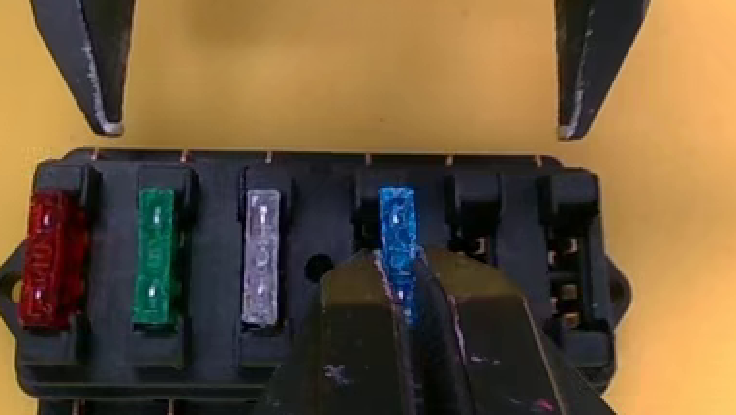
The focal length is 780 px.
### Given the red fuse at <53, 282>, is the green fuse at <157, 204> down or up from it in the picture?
up

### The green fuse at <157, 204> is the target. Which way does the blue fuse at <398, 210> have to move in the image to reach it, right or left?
left

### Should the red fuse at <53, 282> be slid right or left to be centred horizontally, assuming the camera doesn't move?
right

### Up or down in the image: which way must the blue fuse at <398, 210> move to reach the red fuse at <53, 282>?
down

